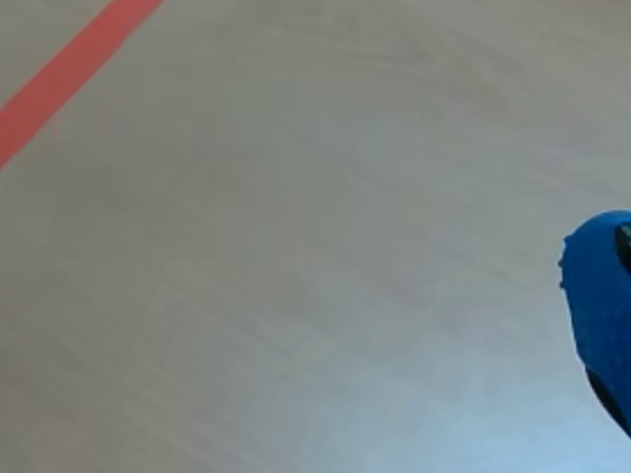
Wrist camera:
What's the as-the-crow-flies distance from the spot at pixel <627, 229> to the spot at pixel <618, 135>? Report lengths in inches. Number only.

13.1

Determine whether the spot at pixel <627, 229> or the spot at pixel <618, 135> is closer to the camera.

spot at pixel <627, 229>

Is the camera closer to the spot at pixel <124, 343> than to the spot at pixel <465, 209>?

yes

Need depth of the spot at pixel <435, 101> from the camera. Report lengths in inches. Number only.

16.1

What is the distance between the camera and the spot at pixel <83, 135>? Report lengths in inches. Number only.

14.6

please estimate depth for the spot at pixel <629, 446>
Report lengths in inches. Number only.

13.2

